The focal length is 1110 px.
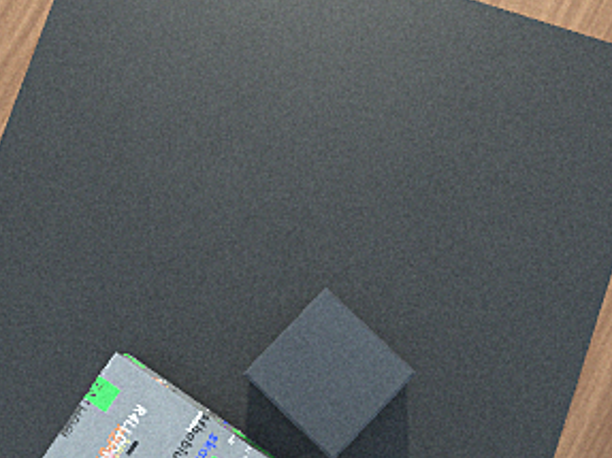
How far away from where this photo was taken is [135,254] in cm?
42.5

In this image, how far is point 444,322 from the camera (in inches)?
16.57

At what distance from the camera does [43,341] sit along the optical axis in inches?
16.54

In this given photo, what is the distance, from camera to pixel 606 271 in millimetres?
424

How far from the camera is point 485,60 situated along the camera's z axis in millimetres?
435

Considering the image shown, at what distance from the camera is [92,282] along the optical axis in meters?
0.42

